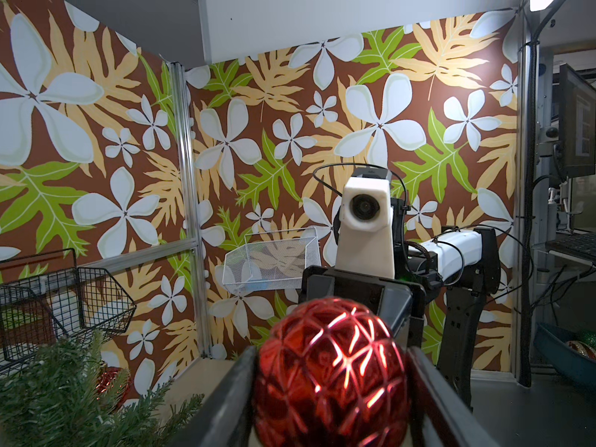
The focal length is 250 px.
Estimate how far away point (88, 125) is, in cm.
58.0
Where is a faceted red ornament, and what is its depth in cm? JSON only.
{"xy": [330, 396], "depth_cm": 6.6}
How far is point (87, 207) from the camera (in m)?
0.58
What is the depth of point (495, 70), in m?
0.65
